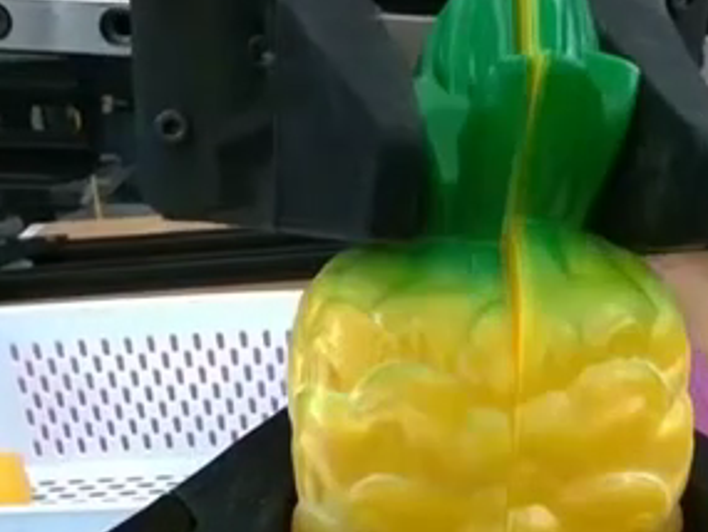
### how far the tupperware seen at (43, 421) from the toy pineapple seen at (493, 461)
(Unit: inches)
14.6 in

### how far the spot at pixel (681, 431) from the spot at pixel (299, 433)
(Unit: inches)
1.4 in

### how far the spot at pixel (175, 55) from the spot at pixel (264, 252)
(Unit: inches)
19.7 in

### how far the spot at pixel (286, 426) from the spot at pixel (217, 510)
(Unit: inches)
0.8 in

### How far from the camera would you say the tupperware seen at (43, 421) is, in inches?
15.7 in

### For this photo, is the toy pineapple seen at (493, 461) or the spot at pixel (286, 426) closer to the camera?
The toy pineapple seen at (493, 461)

